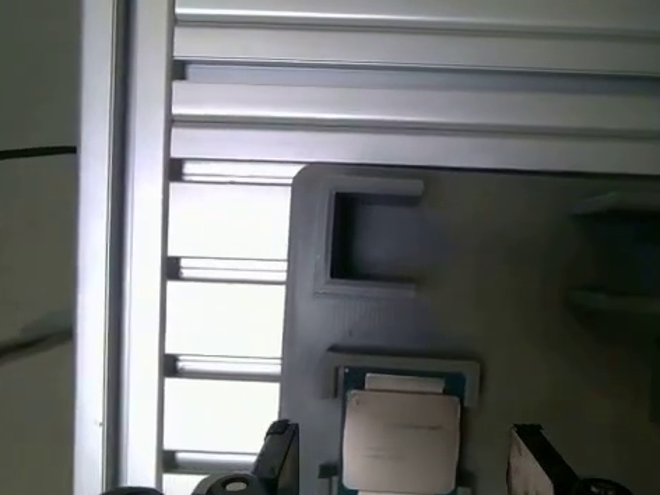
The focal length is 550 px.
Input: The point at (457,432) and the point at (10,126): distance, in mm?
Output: 1134 millimeters.
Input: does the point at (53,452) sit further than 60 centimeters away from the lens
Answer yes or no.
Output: Yes.
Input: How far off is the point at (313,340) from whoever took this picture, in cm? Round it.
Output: 21 centimeters.
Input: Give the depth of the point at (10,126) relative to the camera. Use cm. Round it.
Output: 108 centimeters.
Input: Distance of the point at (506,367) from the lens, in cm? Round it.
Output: 21 centimeters.
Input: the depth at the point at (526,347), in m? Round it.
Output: 0.21 meters.
